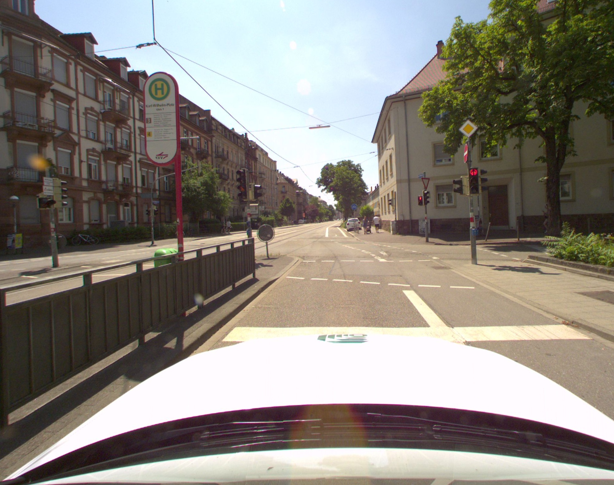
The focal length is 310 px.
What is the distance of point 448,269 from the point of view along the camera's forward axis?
28.5 ft

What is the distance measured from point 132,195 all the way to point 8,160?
1081 cm

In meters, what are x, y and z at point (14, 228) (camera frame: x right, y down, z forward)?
(-17.74, -0.92, 20.74)

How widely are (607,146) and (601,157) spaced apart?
0.65 metres

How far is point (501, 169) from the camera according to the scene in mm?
18715

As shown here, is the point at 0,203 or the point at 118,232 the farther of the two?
the point at 118,232

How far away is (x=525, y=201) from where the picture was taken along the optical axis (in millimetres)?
18127

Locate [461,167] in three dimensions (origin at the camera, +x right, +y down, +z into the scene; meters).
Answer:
(10.86, -5.19, 20.11)

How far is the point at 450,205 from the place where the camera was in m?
20.9

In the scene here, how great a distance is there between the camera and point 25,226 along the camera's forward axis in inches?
931

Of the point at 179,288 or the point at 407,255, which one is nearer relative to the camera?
the point at 179,288

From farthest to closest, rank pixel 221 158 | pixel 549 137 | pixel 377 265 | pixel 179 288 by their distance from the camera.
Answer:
pixel 221 158
pixel 549 137
pixel 377 265
pixel 179 288

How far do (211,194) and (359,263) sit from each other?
106 ft

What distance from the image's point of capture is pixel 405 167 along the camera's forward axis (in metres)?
22.0

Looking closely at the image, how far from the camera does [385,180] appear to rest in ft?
92.3

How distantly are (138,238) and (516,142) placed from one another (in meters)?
31.0

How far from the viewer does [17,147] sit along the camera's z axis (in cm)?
2325

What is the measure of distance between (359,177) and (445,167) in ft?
137

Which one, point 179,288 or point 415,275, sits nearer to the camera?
point 179,288

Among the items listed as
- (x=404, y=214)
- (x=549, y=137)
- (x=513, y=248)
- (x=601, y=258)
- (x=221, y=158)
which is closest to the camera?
(x=601, y=258)

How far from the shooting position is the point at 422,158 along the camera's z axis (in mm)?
21406

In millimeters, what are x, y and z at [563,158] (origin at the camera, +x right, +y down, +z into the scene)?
(13064, -4180, 13956)

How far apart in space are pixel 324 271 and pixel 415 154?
16.4m
